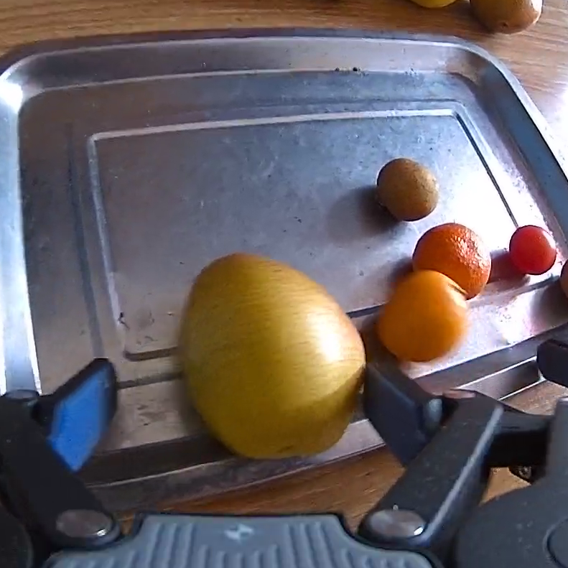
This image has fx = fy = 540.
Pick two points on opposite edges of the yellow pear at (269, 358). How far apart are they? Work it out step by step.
True size ≈ 5.4 cm
Opposite edges: (245, 458), (291, 268)
Apparent size = √((291 - 245)² + (458 - 268)²) = 195 px
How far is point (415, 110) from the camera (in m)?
0.266
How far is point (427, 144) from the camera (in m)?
0.255
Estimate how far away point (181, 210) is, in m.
0.210
